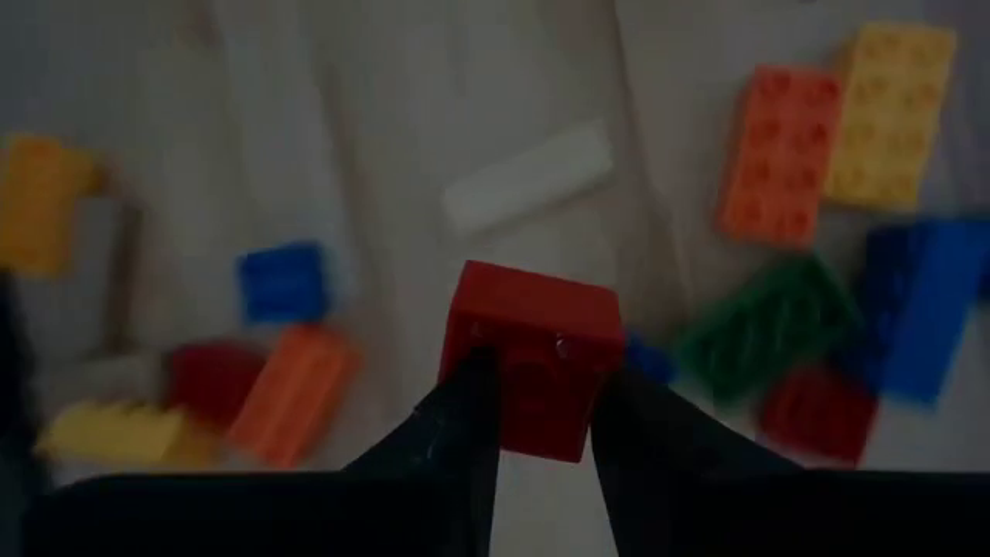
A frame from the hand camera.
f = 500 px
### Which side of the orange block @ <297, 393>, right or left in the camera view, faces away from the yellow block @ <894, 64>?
left

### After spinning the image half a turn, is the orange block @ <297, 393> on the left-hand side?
no

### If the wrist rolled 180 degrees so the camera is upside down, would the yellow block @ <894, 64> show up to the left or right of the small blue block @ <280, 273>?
left

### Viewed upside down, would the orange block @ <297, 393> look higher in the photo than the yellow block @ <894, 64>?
yes

